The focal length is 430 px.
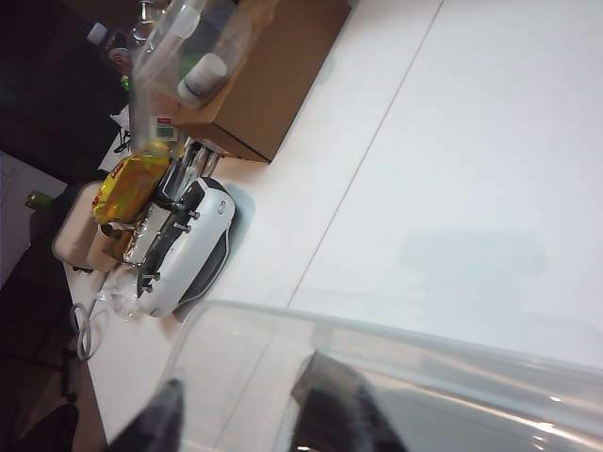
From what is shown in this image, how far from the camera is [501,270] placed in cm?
25.6

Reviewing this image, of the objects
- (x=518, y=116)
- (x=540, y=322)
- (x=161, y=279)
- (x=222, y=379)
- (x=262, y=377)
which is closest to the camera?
(x=540, y=322)

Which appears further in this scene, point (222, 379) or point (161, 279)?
point (161, 279)

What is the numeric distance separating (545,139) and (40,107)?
10.089ft

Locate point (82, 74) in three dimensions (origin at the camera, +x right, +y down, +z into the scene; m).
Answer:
(-1.449, -0.967, 2.779)

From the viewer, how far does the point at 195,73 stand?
0.520 m

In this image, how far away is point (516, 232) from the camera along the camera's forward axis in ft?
0.854

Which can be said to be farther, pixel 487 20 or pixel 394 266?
pixel 487 20

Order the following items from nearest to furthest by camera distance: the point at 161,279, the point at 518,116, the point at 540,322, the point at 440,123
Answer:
the point at 540,322
the point at 518,116
the point at 440,123
the point at 161,279

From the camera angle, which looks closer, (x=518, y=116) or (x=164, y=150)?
(x=518, y=116)

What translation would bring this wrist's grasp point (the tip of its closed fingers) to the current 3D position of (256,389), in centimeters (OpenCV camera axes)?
(-3.5, 10.6, 27.7)

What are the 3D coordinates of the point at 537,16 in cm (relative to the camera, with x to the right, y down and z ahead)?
(17.5, -15.8, 32.5)

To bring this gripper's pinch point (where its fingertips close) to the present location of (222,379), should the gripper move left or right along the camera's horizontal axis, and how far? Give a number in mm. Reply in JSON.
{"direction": "left", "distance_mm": 73}

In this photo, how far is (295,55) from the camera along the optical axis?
540mm

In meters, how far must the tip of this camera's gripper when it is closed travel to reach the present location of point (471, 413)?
0.180

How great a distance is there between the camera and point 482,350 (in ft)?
0.797

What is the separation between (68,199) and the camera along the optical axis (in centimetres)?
118.0

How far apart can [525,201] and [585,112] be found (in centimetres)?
6.4

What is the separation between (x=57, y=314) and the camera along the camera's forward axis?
113.85 inches

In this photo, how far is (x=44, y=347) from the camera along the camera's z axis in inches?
114.89

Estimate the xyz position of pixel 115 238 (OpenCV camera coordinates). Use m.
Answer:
(-0.322, 0.024, 0.723)

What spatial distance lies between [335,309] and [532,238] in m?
0.155

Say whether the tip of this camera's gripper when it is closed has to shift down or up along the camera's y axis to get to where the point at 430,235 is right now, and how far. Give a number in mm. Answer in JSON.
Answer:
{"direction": "up", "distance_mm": 29}

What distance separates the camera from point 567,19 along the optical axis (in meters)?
0.302

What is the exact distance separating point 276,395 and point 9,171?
283.9 centimetres

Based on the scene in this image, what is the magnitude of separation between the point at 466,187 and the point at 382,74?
0.199 meters

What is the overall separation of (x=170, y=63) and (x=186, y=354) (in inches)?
13.33
